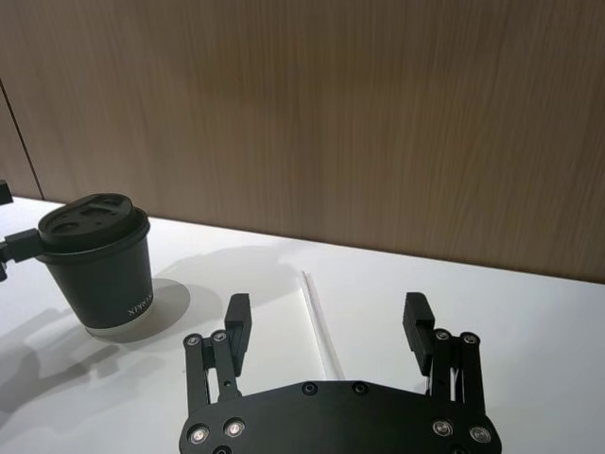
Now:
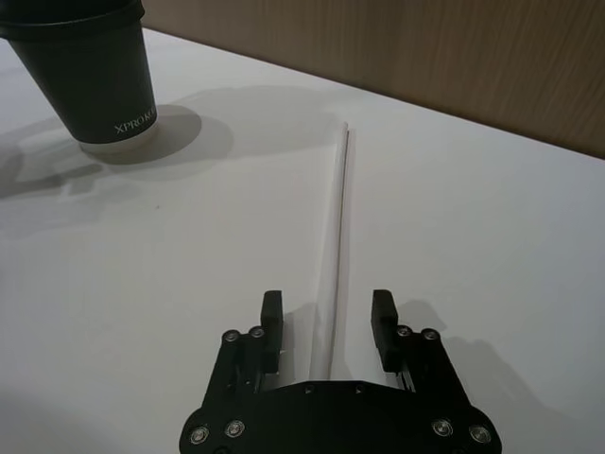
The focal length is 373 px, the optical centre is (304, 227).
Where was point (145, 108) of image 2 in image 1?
[148, 291]
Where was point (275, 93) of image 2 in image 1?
[237, 254]
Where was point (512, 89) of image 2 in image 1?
[407, 228]
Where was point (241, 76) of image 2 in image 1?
[203, 243]
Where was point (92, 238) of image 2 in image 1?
[137, 412]
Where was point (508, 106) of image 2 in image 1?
[407, 239]
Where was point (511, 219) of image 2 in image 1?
[436, 319]
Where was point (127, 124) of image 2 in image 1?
[137, 306]
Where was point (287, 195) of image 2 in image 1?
[281, 337]
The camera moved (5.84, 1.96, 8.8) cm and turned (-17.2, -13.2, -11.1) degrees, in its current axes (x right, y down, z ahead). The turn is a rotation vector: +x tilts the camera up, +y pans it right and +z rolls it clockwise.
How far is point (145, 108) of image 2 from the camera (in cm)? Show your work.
In image 1: (148, 291)
Lens distortion: small
Without the rotation = (148, 291) rotated by (17.2, 13.2, 11.1) degrees = (243, 156)
Disparity in x = 243 - 145 = 98 px
Pixels from centre = 243 - 304 = -61 px
Depth = (focal length · move right - pixels from centre · move ahead) / disparity = (373 · 5.84 - (-61) · 8.8) / 98 = (2178.32 - (-536.8)) / 98 = 2715.12 / 98 = 27.7 cm
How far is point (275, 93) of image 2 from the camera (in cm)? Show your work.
In image 1: (237, 254)
Lens distortion: small
Without the rotation = (237, 254) rotated by (17.2, 13.2, 11.1) degrees = (330, 136)
Disparity in x = 330 - 275 = 55 px
Pixels from centre = 330 - 304 = 26 px
Depth = (focal length · move right - pixels from centre · move ahead) / disparity = (373 · 5.84 - 26 · 8.8) / 55 = (2178.32 - 228.8) / 55 = 1949.52 / 55 = 35.4 cm
